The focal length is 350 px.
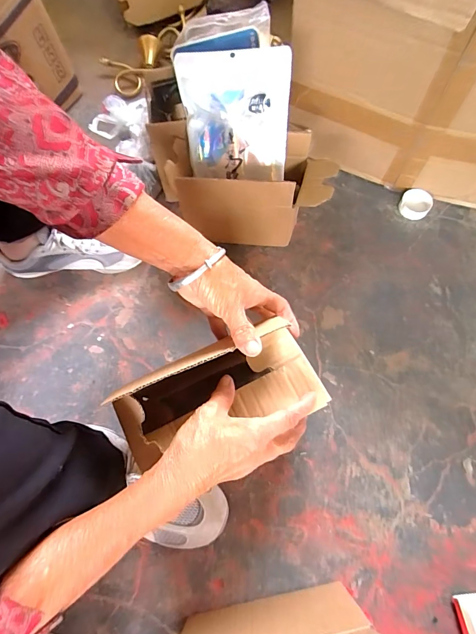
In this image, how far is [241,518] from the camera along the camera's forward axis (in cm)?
48.3

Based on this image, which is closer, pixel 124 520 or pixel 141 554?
pixel 124 520

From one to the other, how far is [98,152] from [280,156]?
1.048ft

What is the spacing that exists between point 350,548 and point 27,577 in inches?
15.53

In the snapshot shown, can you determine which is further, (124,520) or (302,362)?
(302,362)

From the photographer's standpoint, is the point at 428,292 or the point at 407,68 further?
the point at 428,292

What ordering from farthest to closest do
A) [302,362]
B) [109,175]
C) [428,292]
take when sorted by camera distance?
[428,292] > [302,362] > [109,175]

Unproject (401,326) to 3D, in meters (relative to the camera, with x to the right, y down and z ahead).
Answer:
(0.262, 0.014, 0.574)

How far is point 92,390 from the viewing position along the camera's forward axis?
1.782ft

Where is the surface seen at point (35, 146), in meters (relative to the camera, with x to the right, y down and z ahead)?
(-0.138, -0.116, 0.234)

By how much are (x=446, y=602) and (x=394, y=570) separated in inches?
2.53

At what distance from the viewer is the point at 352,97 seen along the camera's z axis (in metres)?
0.558

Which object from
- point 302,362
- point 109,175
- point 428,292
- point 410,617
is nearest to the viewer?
point 109,175

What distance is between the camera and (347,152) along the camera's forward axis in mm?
636

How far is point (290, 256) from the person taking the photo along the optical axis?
623mm

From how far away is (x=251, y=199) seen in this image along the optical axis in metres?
0.502

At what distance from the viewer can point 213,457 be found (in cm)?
29.6

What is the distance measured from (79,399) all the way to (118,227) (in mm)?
356

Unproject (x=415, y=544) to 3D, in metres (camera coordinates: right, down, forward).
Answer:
(0.229, 0.294, 0.466)

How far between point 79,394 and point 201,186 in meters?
0.364

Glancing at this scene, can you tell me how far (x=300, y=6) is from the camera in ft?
1.568

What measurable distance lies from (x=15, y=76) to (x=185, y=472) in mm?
308

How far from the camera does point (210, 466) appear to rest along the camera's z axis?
29.6 cm
